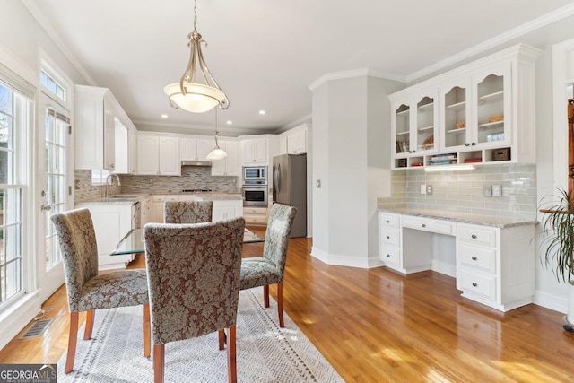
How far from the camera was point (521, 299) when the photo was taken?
2561 mm

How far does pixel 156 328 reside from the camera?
4.41ft

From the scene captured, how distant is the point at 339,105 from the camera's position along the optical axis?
3838mm

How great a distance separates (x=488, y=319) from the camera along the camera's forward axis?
2.32 meters

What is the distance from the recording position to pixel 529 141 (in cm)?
258

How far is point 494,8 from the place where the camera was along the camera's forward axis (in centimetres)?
241

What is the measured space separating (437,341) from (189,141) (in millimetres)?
6290

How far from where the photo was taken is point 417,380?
1608 mm

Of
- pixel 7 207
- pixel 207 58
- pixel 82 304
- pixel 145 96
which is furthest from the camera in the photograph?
pixel 145 96

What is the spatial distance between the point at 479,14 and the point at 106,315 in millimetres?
4160

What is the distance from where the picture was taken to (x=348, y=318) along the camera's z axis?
7.70ft

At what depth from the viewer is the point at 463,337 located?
6.74ft

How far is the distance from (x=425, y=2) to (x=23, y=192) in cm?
366

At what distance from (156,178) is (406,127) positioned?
5679 mm

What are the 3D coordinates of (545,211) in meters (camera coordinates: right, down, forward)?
(2.28, 0.17, 2.49)

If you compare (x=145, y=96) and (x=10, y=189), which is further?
(x=145, y=96)

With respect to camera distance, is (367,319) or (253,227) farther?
(253,227)

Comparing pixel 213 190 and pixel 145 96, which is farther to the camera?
pixel 213 190

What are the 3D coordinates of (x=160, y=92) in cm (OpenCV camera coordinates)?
(-204, -159, 454)

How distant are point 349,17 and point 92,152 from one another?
10.8ft

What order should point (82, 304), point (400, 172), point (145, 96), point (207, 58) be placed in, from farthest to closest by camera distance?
point (145, 96) > point (400, 172) > point (207, 58) > point (82, 304)

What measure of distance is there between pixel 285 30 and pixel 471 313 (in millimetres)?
3065

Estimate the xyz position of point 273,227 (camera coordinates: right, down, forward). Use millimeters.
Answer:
(-112, 310, 2441)
